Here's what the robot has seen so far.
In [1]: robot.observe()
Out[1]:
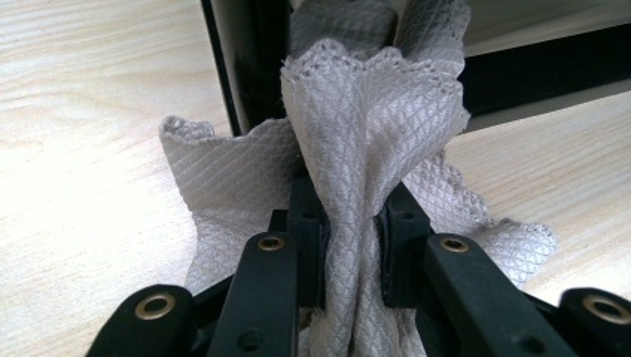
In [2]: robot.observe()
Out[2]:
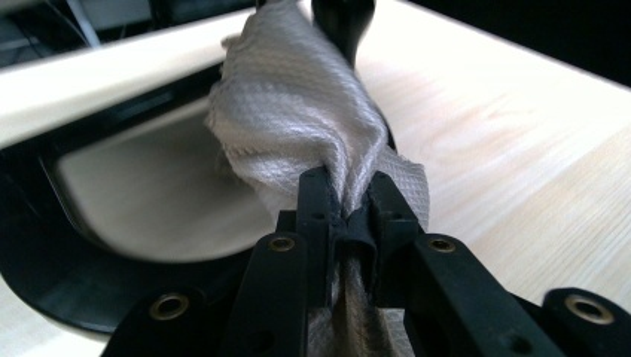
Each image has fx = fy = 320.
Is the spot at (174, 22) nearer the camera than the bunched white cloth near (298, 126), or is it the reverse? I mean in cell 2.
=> the bunched white cloth near (298, 126)
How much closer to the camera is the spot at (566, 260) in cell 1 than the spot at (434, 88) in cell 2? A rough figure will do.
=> 19 centimetres
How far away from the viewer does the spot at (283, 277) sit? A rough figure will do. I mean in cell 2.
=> 6 centimetres
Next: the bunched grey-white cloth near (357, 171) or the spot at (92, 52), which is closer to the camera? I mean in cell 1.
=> the bunched grey-white cloth near (357, 171)
